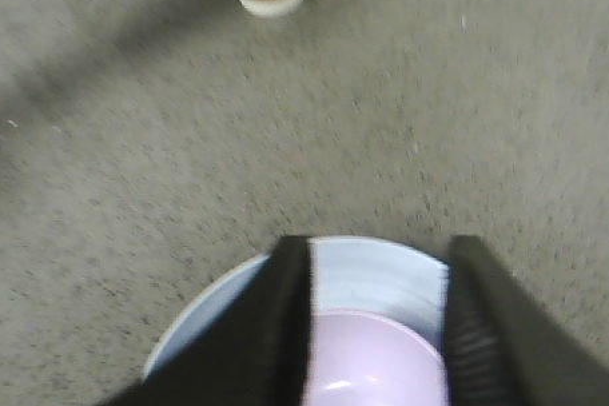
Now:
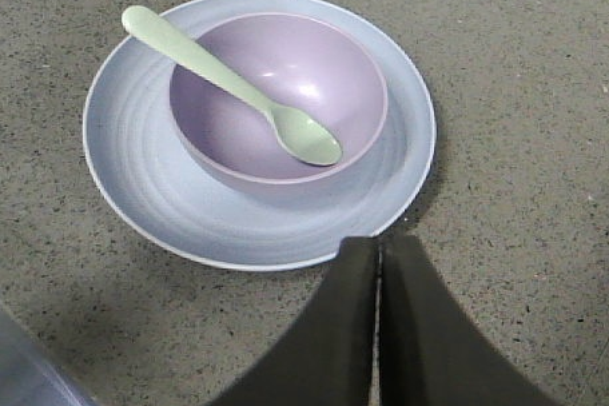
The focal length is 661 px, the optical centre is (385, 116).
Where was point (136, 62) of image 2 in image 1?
hidden
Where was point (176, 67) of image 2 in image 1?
hidden
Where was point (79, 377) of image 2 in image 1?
out of view
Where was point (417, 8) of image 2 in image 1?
[580, 256]
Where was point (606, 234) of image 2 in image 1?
out of view
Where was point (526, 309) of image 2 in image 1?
out of view
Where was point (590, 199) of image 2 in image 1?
out of view
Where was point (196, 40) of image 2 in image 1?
hidden
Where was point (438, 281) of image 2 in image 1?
on the gripper
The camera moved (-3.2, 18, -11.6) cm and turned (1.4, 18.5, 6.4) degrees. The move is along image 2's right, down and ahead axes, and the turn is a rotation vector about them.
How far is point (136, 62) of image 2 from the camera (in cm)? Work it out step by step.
Match in image 1: hidden, so can't triangulate
Depth by eye ≈ 44.1 cm
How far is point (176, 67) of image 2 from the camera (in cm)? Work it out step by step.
Match in image 1: hidden, so can't triangulate
Depth by eye ≈ 38.9 cm
